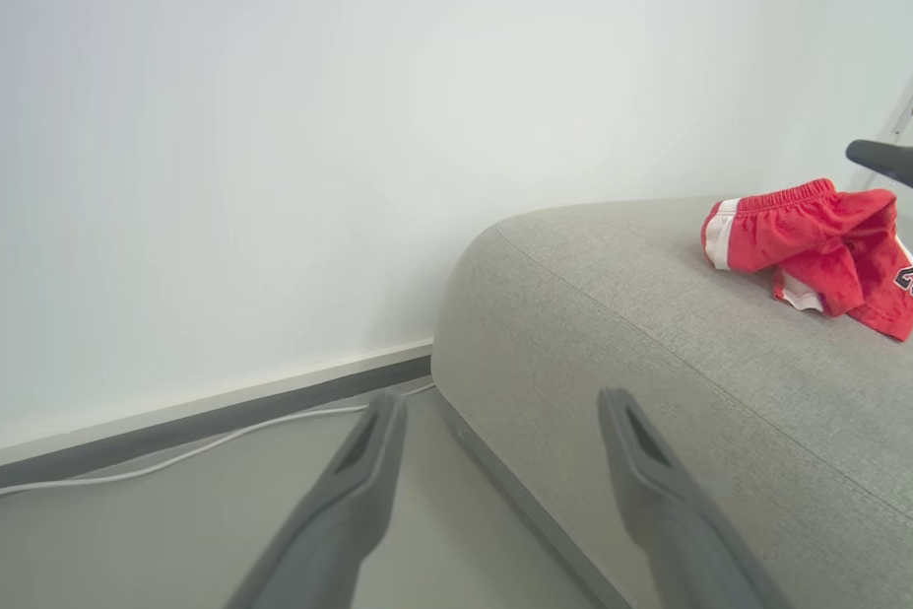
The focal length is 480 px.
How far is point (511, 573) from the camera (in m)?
0.578
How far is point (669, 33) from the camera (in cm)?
69.6
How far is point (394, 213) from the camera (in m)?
0.624
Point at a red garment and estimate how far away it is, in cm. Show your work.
Position in the image: (811, 230)
Opposite edges: (799, 308), (835, 191)
Size in pixels = √((835 − 799)² + (308 − 191)²) = 122 px
Physical size ≈ 10.2 cm
Distance from the camera = focal length × physical size / size in pixels = 480 × 10.2 / 122 = 40.1 cm
